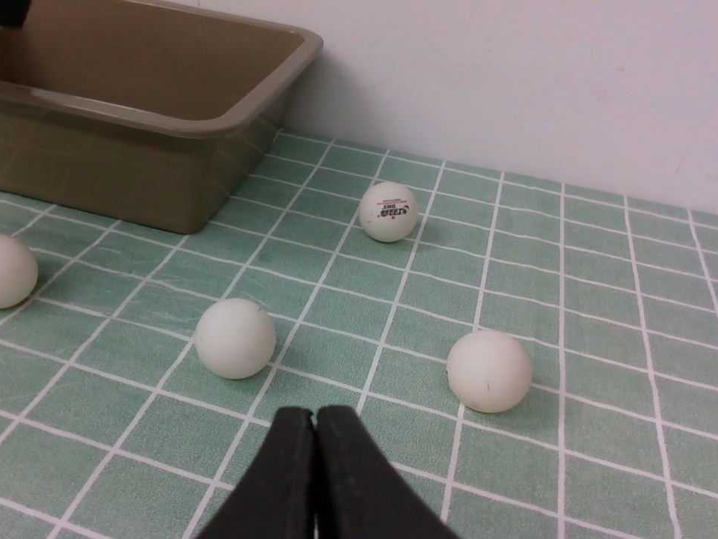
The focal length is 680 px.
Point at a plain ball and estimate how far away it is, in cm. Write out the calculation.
Position in the image: (488, 370)
Opposite edges: (465, 335), (513, 407)
Size in the image = sqrt((513 - 465)^2 + (407 - 335)^2) = 87 px
Physical size: about 4.1 cm
Distance from the camera = focal length * physical size / size in the image = 680 * 4.1 / 87 = 32.0 cm
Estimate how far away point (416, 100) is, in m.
0.568
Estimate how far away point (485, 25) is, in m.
0.520
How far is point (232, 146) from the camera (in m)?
0.441
